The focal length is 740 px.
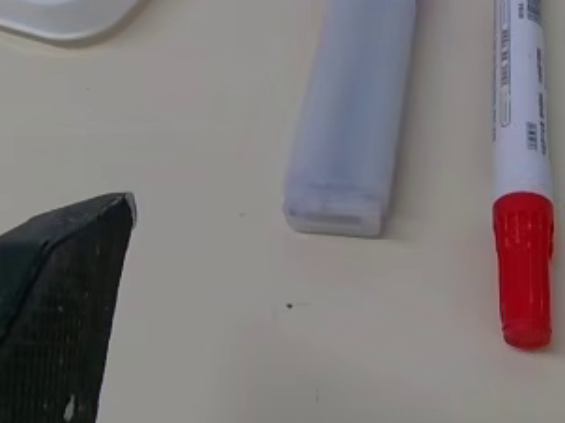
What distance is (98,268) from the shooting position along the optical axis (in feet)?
0.293

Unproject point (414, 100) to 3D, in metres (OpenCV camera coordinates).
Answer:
(0.037, -0.031, 0.205)

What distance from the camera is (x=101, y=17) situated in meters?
0.240

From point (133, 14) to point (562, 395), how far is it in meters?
0.175

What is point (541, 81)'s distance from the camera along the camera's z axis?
0.191 metres

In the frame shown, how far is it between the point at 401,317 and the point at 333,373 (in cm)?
2.0

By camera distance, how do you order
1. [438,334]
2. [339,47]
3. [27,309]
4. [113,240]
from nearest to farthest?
[27,309] → [113,240] → [438,334] → [339,47]

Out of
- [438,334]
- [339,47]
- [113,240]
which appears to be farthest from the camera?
[339,47]

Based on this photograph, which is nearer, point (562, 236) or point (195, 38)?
point (562, 236)

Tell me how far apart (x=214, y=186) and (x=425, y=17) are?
87 millimetres

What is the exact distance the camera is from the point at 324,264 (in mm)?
179

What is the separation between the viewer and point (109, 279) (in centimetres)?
9.6

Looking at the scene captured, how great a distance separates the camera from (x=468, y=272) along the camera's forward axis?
0.564ft

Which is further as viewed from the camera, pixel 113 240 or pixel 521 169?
pixel 521 169

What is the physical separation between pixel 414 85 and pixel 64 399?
0.154 metres

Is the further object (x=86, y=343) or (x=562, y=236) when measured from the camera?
(x=562, y=236)

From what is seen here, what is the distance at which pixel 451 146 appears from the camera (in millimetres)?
194

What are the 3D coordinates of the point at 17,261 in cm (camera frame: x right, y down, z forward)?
(-2.6, 0.5, 7.4)

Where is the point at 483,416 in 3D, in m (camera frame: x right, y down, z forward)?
(0.040, 0.041, 0.151)

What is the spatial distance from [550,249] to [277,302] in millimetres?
63

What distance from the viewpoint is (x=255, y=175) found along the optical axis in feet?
0.646

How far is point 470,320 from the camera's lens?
165 mm
